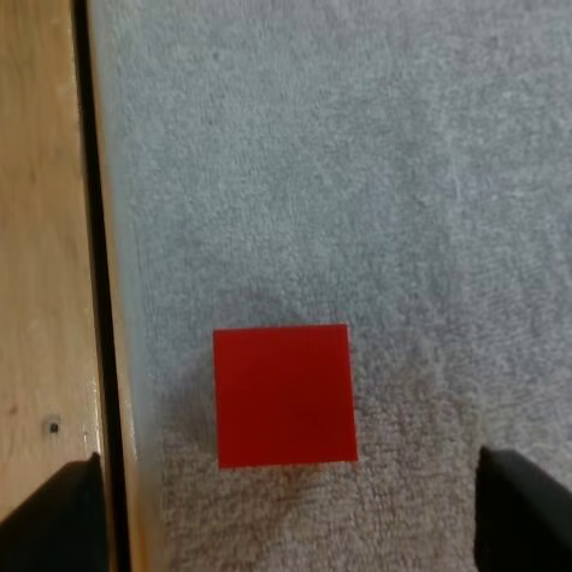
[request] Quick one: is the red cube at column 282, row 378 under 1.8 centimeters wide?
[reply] No
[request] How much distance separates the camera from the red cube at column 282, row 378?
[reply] Approx. 20.4 centimeters
